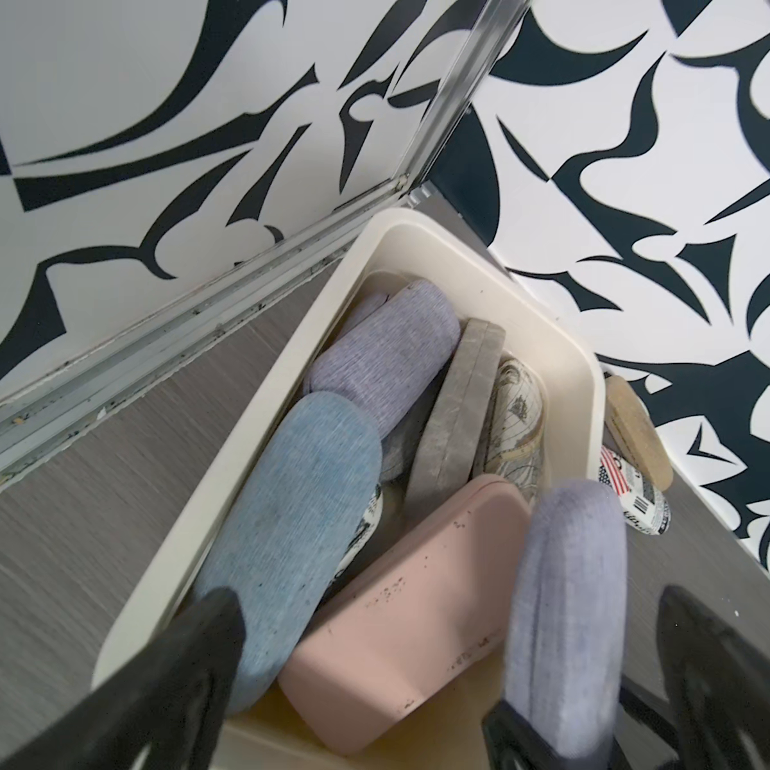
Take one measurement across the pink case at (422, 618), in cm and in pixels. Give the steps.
Physical span ≈ 7.2 cm
Edges: (374, 562), (465, 669)
Span in the image = √((465 − 374)² + (669 − 562)²) = 140 px
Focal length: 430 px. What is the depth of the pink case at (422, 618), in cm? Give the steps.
Depth = focal length × physical span ÷ span in the image = 430 × 7.2 ÷ 140 = 22.1 cm
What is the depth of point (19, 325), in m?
0.294
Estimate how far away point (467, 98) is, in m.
0.550
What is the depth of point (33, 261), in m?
0.265
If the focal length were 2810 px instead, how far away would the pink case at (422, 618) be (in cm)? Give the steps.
Depth = focal length × physical span ÷ span in the image = 2810 × 7.2 ÷ 140 = 144.5 cm
